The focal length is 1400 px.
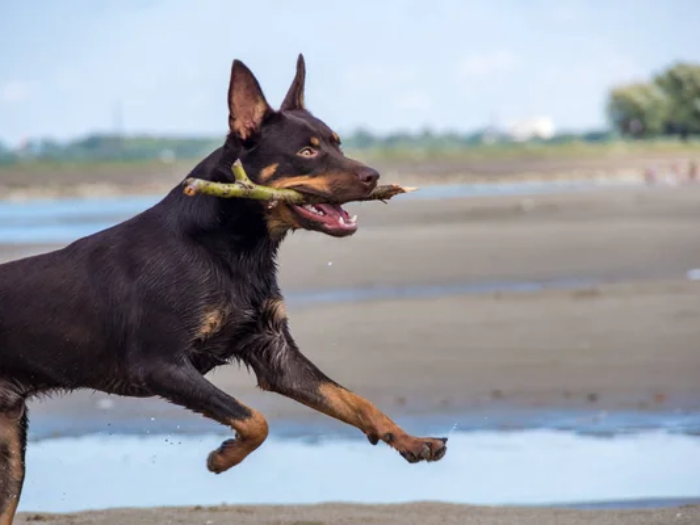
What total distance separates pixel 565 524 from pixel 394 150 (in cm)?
6987

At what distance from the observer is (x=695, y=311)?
13.8 meters

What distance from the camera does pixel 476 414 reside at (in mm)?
9976

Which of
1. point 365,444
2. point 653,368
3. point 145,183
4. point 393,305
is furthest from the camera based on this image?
point 145,183

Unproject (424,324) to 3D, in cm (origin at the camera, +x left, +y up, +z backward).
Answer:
(-73, -61, -1367)

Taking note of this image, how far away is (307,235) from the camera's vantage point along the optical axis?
78.8ft

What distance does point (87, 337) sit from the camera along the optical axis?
21.1ft

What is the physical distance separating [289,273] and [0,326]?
12.0 meters

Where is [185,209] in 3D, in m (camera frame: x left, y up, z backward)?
(0.75, 0.24, -6.41)

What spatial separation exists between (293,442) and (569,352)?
3.55 m

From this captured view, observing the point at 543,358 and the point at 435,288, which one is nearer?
the point at 543,358

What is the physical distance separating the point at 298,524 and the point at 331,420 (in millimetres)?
2715

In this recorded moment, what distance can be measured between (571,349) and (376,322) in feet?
8.20

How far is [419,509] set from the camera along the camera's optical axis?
728 centimetres

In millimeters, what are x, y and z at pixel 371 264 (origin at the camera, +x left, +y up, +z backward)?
(-294, -28, -19625)

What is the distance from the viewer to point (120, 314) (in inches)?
250

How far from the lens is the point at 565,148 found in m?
75.7

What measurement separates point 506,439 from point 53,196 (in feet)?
132

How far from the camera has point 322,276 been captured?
18.2 m

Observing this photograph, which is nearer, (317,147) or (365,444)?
(317,147)

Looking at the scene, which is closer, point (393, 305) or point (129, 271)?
point (129, 271)

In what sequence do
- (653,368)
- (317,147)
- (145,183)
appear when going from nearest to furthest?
(317,147), (653,368), (145,183)

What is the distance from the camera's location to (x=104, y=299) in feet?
21.0
